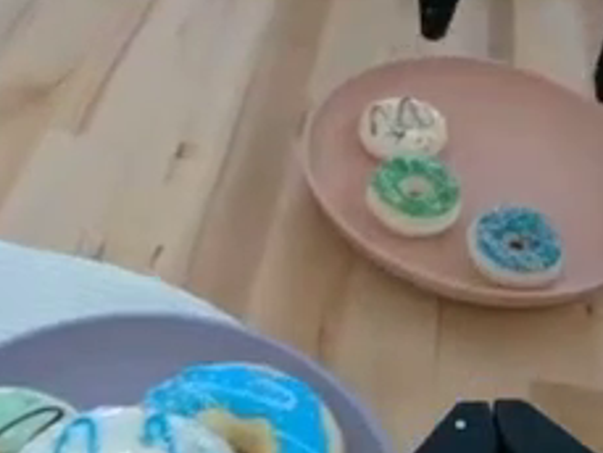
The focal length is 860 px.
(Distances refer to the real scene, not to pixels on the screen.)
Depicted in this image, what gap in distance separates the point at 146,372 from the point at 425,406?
0.119m

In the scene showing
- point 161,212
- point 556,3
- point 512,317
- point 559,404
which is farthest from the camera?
point 556,3

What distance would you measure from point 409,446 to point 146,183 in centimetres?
20.0

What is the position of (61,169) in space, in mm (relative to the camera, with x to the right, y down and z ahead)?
(-121, -28, 463)

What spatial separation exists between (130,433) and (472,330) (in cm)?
18.6

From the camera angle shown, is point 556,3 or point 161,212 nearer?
point 161,212

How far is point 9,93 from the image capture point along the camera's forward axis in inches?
19.93

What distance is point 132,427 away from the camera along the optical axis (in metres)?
0.274

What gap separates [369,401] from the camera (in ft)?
1.206

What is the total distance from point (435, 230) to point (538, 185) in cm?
8.2

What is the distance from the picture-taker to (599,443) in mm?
357

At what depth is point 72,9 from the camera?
0.575 meters

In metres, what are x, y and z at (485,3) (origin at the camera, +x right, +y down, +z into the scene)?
(0.137, -0.163, 0.627)

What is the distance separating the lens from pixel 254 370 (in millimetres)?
333

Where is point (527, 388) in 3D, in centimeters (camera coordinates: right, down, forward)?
(10.4, 7.4, 37.7)

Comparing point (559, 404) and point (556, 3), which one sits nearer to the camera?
point (559, 404)

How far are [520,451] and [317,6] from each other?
54.6cm

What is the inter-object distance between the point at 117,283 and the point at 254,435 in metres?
0.122

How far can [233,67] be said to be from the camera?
21.34 inches

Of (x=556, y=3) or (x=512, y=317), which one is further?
(x=556, y=3)

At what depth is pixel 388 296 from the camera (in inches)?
16.25

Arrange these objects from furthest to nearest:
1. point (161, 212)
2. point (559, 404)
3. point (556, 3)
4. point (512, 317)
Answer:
1. point (556, 3)
2. point (161, 212)
3. point (512, 317)
4. point (559, 404)

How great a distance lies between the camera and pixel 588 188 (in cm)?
47.1
